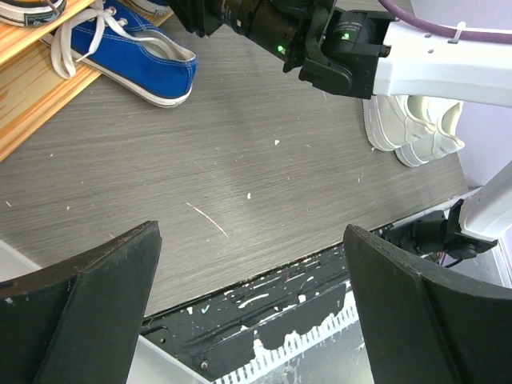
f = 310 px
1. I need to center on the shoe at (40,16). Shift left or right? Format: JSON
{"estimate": "left"}
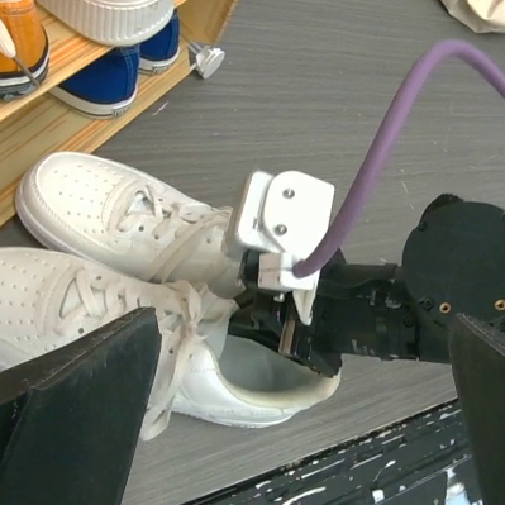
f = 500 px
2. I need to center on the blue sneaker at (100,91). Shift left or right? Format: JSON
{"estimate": "left"}
